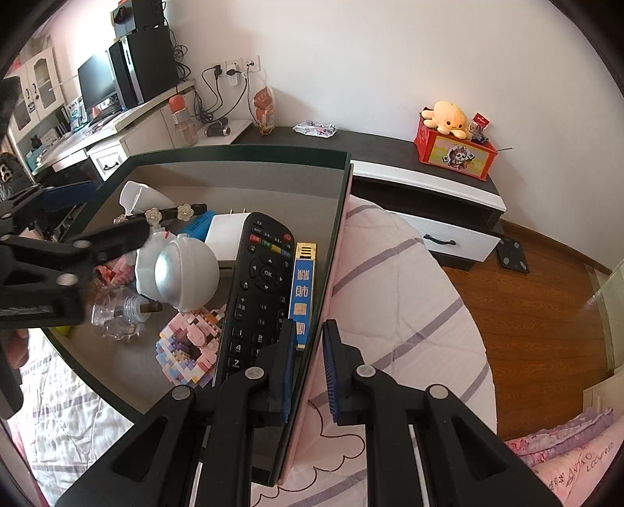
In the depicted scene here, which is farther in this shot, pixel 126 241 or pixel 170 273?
pixel 170 273

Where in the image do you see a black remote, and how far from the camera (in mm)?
(257,289), 152 mm

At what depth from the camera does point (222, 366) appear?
0.12 metres

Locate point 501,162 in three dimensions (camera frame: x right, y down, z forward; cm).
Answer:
(100.9, -54.6, 85.8)

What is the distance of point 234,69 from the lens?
2.611ft

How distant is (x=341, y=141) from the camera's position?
3.028 feet

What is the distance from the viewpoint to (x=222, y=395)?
0.210ft

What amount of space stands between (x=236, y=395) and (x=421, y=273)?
16.9 centimetres

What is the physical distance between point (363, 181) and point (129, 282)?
828 millimetres

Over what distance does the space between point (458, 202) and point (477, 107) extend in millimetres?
496

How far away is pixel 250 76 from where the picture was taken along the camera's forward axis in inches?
32.96

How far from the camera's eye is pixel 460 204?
824mm

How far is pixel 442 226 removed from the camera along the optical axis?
2.799 feet

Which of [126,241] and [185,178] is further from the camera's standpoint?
[185,178]

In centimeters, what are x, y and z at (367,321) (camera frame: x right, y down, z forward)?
(4.2, 3.8, 16.2)

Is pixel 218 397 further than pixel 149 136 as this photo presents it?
No

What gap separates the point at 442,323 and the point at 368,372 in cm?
11.3

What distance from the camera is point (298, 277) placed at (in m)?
0.16
